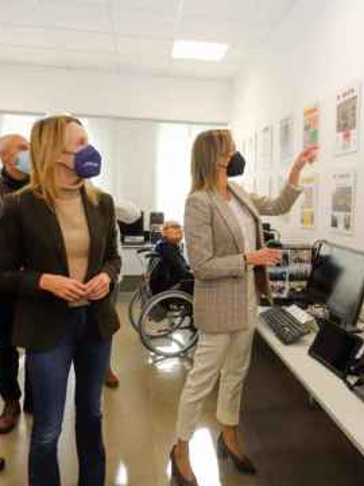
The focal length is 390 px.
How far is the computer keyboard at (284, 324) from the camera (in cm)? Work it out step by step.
Opposite edges: (267, 307), (300, 341)
Actual span ≈ 23.2 cm
Span in pixels = sqrt((300 - 267)^2 + (341 - 307)^2) = 47 px
Depth = focal length * actual span / span in pixels = 390 * 23.2 / 47 = 192.5 cm
